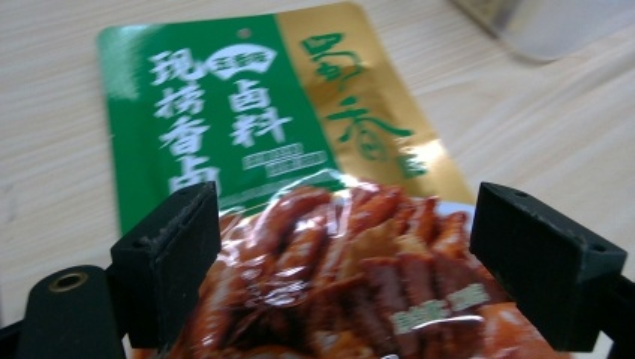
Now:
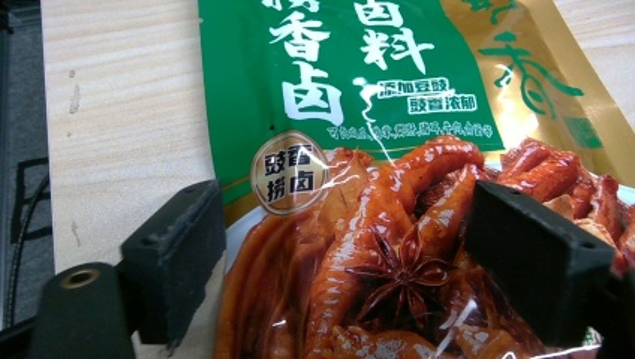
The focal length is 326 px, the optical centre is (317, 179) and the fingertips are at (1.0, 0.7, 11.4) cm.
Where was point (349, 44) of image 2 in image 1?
[224, 131]
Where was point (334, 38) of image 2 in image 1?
[213, 128]
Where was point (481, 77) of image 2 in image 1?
[328, 137]
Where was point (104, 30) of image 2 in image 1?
[31, 148]
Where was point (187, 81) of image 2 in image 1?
[105, 178]
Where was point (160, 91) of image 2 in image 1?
[83, 190]
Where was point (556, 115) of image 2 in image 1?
[387, 157]
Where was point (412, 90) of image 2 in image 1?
[272, 157]
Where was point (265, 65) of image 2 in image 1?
[158, 163]
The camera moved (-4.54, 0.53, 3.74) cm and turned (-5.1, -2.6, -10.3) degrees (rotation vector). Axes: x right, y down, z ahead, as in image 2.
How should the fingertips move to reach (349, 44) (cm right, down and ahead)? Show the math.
Same point in image 1: (224, 131)
Lens distortion: small
Corrected for the turn = (224, 131) rotated by (5.1, 2.6, 10.3) degrees = (251, 87)
Disparity in x = 251 - 349 = -98 px
Pixels from centre = 251 - 317 = -66 px
Depth = (focal length * move right - pixels from centre * move ahead) / disparity = (326 * (-4.54) - (-66) * 3.74) / (-98) = (-1480.04 - (-246.84)) / (-98) = -1233.2 / (-98) = 12.6 cm
Right of the camera = (x - centre x) * depth / focal length = (349 - 317) * 12.6 / 326 = 1.2 cm
Down from the camera = (y - centre y) * depth / focal length = (44 - 179) * 12.6 / 326 = -5.2 cm
Offset = (right, down, depth) - fingertips = (1.2, -5.2, 12.6) - (1.0, 0.7, 11.4) = (0.2, -5.9, 1.2) cm
Would closing now pinch that exact spot? no
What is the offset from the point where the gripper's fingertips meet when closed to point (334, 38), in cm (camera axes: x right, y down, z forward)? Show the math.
Same point in image 1: (213, 128)
Lens distortion: small
Corrected for the turn = (213, 128) rotated by (5.1, 2.6, 10.3) degrees = (240, 82)
Disparity in x = 240 - 334 = -94 px
Pixels from centre = 240 - 317 = -77 px
Depth = (focal length * move right - pixels from centre * move ahead) / disparity = (326 * (-4.54) - (-77) * 3.74) / (-94) = (-1480.04 - (-287.98)) / (-94) = -1192.06 / (-94) = 12.7 cm
Right of the camera = (x - centre x) * depth / focal length = (334 - 317) * 12.7 / 326 = 0.7 cm
Down from the camera = (y - centre y) * depth / focal length = (38 - 179) * 12.7 / 326 = -5.5 cm
Offset = (right, down, depth) - fingertips = (0.7, -5.5, 12.7) - (1.0, 0.7, 11.4) = (-0.3, -6.2, 1.3) cm
Would closing now pinch that exact spot? no
